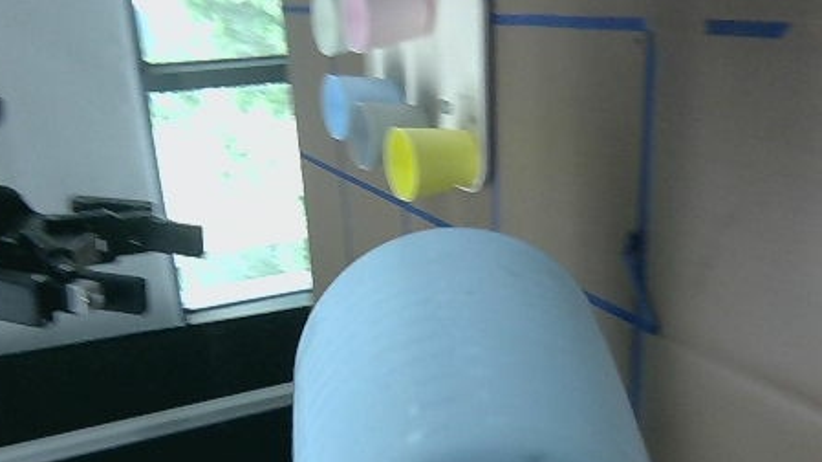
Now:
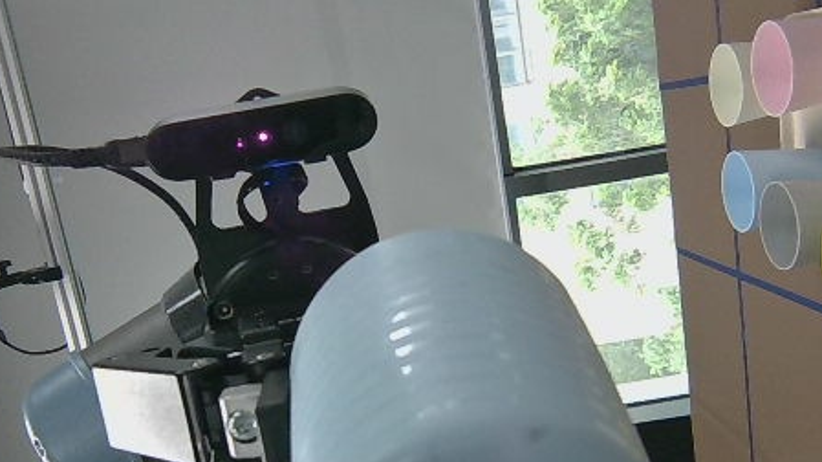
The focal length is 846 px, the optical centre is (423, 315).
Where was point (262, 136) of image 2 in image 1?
moved
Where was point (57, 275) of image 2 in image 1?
out of view
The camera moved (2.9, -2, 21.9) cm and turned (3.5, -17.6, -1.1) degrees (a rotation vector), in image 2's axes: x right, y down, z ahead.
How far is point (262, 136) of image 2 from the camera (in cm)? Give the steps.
Match in image 1: it moved, so can't triangulate
Depth by eye ≈ 31.1 cm
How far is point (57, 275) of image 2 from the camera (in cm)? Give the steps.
Match in image 1: out of view, so can't triangulate
Depth by eye ≈ 125.7 cm
